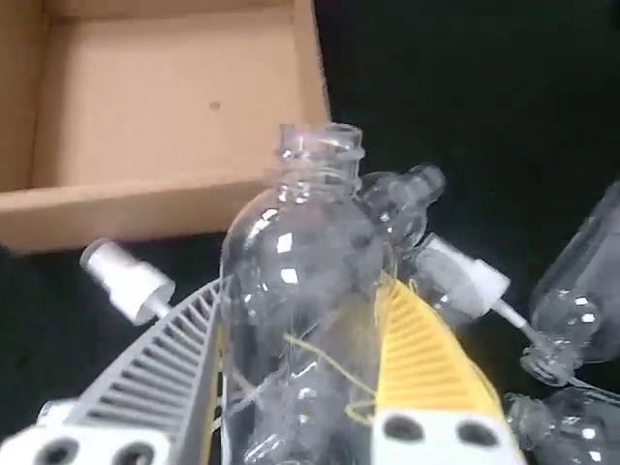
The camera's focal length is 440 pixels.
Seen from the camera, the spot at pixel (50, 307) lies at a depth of 0.266 m.
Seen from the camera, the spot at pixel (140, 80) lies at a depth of 0.322 m.
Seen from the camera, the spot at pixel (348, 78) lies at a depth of 0.342 m.
